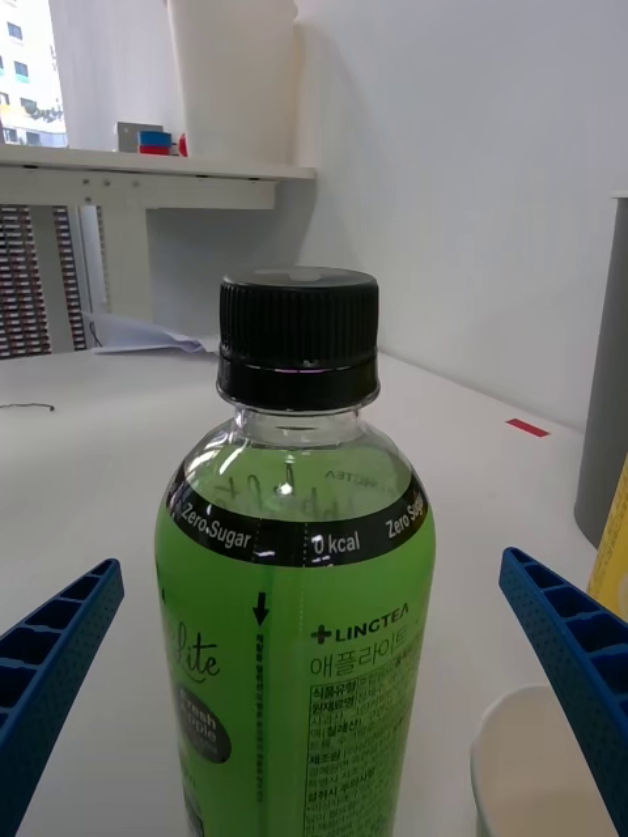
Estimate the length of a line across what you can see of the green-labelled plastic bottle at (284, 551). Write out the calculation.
True span ≈ 5.7 cm
Edges: (155, 551), (435, 551)
Span in the image = 435 - 155 = 280 px
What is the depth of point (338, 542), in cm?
9.0
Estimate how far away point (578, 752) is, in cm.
15.5
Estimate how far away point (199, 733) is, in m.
0.111
